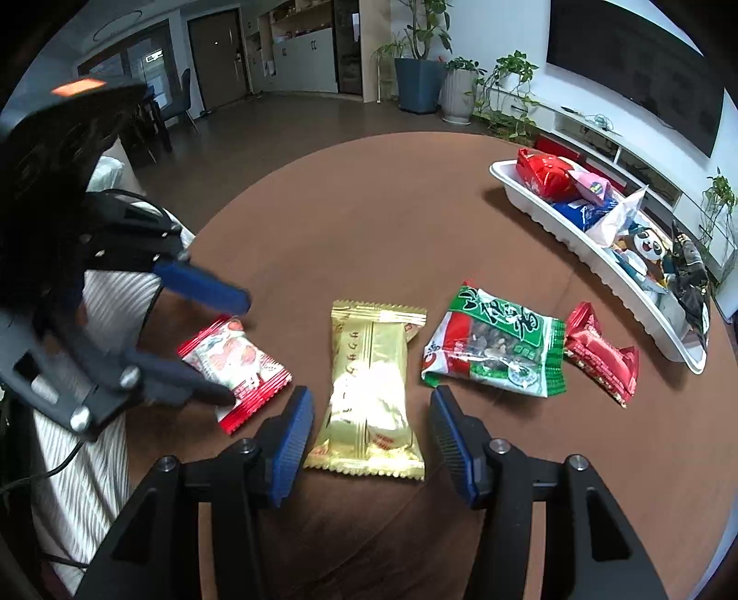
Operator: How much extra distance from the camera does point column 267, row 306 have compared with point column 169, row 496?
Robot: 4.8 inches
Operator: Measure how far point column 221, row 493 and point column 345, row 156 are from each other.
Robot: 13.8 inches
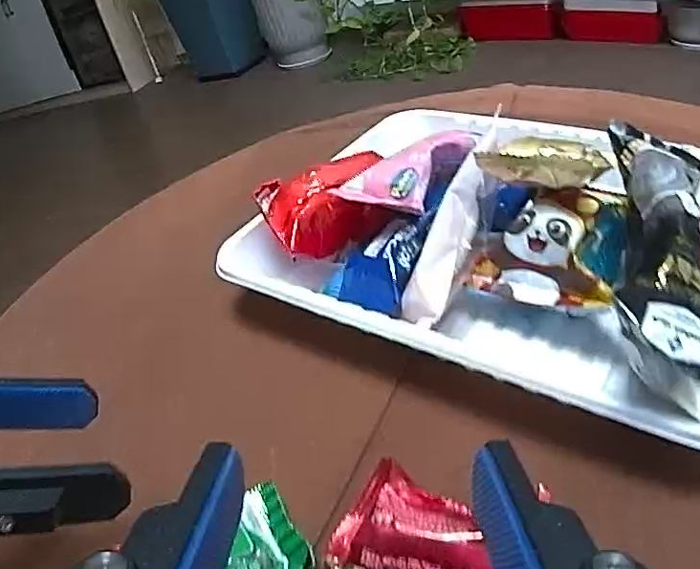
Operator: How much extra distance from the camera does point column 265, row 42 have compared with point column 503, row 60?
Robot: 21.7 inches
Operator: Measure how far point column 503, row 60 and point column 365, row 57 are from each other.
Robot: 19.8 inches
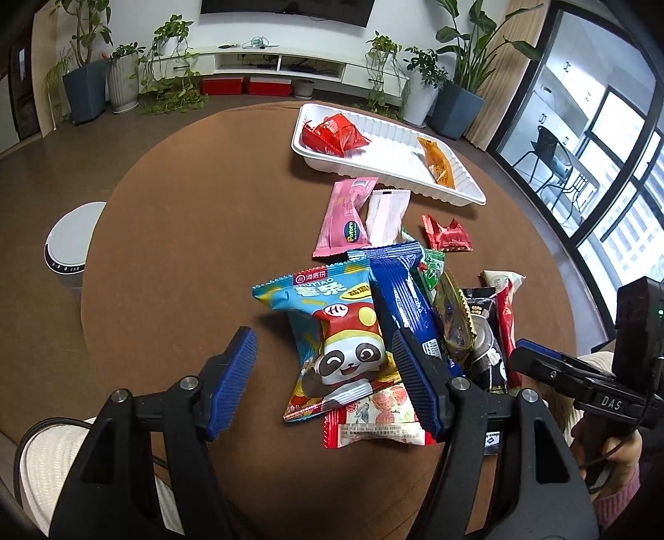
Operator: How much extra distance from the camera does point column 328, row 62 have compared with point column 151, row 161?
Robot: 49.5 inches
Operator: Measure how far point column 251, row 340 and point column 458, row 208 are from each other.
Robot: 12.4 inches
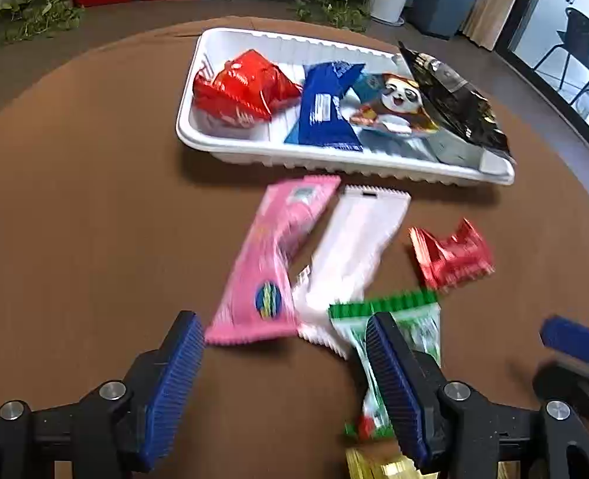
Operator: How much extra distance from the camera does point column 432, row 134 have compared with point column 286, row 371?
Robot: 4.1 inches
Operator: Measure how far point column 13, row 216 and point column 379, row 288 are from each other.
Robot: 10.1 inches
